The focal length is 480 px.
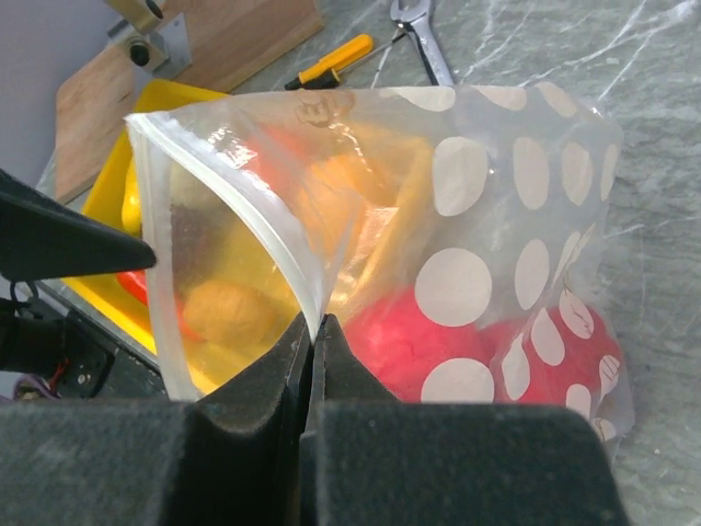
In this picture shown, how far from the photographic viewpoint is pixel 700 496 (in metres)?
0.274

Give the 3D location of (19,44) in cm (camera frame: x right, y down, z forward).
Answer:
(-48.7, -32.1, 67.3)

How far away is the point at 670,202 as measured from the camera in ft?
1.053

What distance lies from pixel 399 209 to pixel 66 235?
0.154 metres

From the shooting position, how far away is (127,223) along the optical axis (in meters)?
0.509

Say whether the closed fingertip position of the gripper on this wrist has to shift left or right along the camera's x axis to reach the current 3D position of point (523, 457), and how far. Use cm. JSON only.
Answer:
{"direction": "right", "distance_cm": 2.2}

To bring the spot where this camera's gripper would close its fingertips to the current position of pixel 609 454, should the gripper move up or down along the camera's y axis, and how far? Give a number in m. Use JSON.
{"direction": "down", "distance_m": 0.100}

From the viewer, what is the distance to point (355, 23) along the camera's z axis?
0.495 m

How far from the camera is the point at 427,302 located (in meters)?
0.168

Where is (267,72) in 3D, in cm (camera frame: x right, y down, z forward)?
(-9.4, -21.5, 53.3)

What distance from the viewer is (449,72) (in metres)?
0.423

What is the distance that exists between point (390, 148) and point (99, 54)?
0.727m

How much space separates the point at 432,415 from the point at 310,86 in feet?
1.602

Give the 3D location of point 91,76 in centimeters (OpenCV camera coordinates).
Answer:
(-39.0, -28.1, 69.5)

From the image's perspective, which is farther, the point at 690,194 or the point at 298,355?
the point at 690,194

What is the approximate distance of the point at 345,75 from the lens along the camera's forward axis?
1.574 feet

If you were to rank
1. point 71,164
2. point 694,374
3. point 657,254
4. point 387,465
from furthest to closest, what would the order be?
point 71,164, point 657,254, point 694,374, point 387,465

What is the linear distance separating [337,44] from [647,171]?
1.054 feet

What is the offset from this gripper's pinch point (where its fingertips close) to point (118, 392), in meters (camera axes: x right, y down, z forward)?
(-0.239, 0.122, 0.352)

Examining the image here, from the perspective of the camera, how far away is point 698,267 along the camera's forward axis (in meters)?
0.304

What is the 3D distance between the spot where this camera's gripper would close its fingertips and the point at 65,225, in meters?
0.134

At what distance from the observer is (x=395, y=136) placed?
0.160 metres

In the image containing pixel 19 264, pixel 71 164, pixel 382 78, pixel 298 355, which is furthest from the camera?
pixel 71 164

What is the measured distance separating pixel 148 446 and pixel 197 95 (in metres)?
0.508

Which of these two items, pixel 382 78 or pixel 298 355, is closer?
pixel 298 355

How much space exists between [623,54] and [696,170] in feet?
0.353

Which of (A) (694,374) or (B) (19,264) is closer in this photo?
(B) (19,264)
